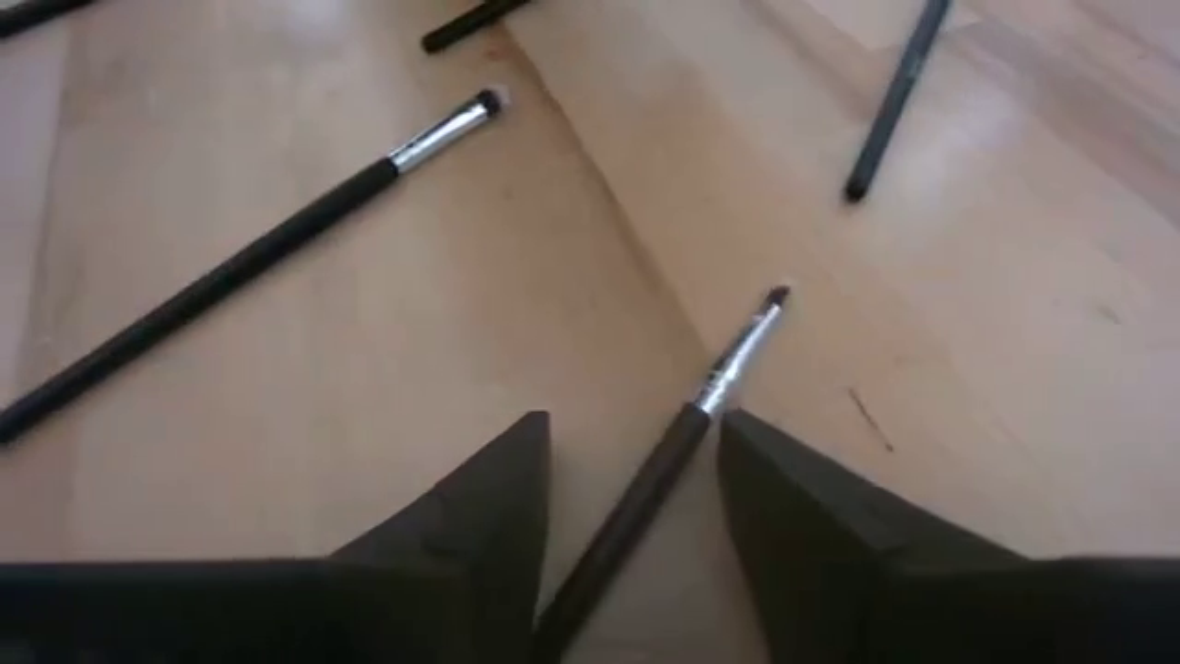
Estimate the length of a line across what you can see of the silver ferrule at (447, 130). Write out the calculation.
True span ≈ 3.0 cm
Edge pixels: (395, 165), (484, 106)
Span in the image = sqrt((484 - 395)^2 + (165 - 106)^2) = 107 px
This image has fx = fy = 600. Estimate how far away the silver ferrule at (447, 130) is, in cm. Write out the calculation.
Depth = focal length * true span / span in the image = 600 * 3.0 / 107 = 16.8 cm
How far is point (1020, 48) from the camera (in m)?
0.172
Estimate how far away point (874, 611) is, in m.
0.061
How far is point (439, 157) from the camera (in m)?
0.160
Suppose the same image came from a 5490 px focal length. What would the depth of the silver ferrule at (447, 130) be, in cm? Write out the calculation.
Depth = focal length * true span / span in the image = 5490 * 3.0 / 107 = 153.9 cm
